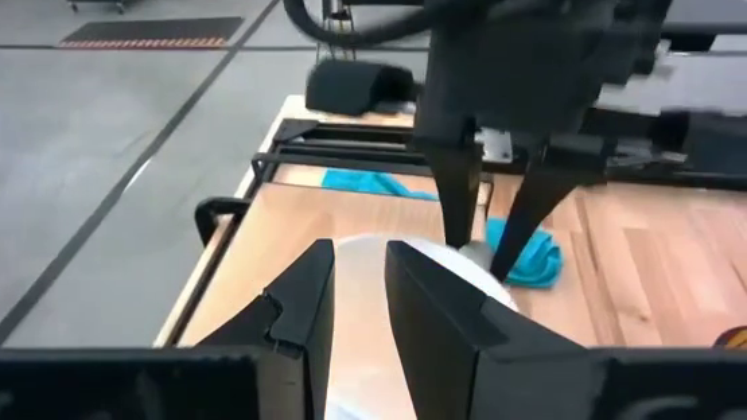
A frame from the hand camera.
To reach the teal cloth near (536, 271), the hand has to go right.
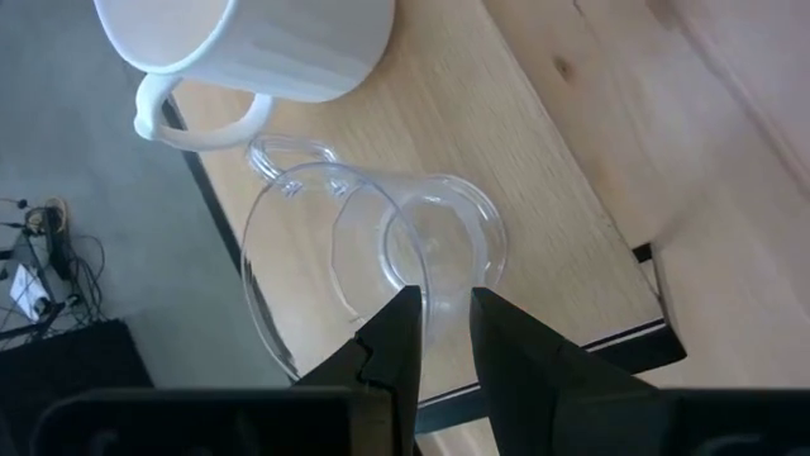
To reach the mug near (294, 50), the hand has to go left.
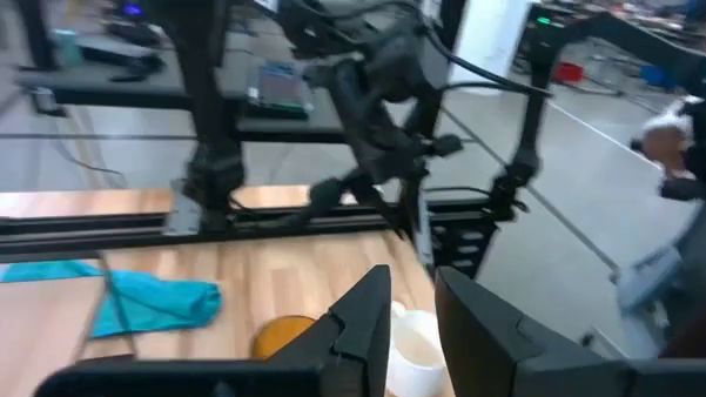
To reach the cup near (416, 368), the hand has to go right.
